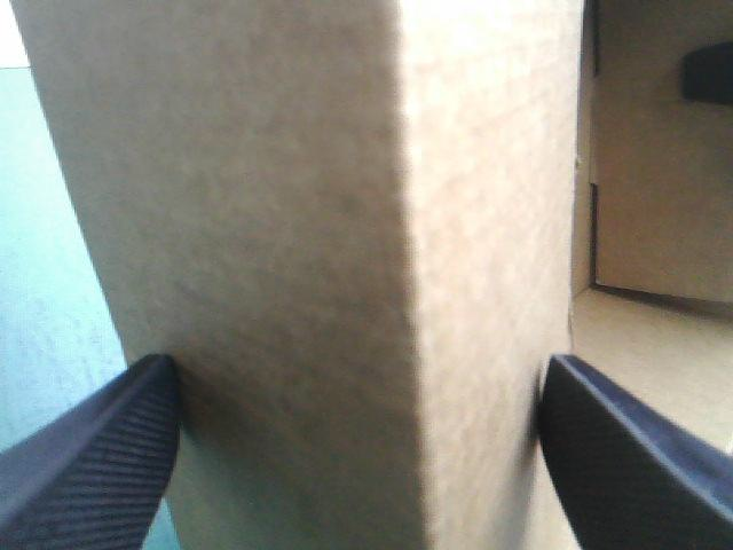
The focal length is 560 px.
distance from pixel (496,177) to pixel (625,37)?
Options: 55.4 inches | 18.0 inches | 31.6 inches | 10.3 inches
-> 10.3 inches
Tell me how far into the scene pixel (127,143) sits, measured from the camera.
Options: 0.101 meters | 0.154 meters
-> 0.101 meters
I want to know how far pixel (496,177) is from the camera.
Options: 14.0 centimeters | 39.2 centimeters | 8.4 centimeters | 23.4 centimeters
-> 8.4 centimeters
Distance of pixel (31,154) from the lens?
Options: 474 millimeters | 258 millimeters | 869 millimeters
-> 474 millimeters
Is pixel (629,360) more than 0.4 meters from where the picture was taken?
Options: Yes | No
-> No
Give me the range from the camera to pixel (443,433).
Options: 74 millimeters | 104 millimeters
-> 74 millimeters
